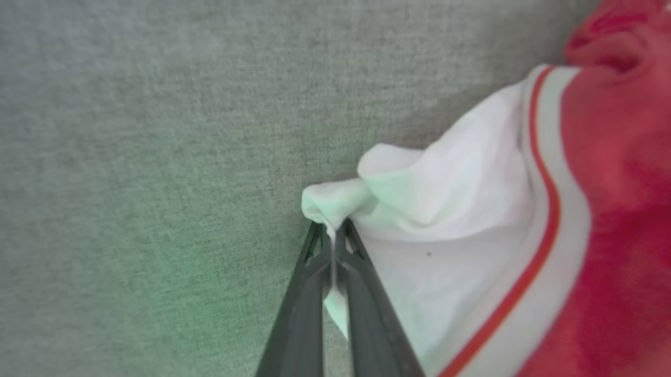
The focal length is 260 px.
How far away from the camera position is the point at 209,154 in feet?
0.24

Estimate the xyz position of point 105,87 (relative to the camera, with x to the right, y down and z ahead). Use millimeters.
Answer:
(-62, -26, 68)

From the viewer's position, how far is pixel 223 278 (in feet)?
0.28

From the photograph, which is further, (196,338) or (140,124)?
(196,338)

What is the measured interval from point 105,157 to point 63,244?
0.03 metres

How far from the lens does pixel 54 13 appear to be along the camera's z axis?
6.3 centimetres

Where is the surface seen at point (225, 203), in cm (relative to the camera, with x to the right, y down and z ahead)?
(-3.3, 0.7, 7.9)

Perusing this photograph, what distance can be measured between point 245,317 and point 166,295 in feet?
0.09

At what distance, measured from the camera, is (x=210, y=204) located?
0.08 m

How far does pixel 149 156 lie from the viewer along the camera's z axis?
0.07 meters

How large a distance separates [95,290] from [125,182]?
0.04 meters

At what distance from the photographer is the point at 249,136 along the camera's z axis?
74mm

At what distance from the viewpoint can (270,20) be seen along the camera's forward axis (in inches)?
2.65

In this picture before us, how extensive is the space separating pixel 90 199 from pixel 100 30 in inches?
1.88

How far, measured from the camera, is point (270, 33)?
0.224ft

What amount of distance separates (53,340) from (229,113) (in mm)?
106

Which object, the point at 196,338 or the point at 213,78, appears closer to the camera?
the point at 213,78

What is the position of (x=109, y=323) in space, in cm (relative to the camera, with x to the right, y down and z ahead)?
(-7.8, 4.9, 8.6)

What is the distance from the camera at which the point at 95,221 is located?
0.08 m

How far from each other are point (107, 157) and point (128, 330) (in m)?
0.06
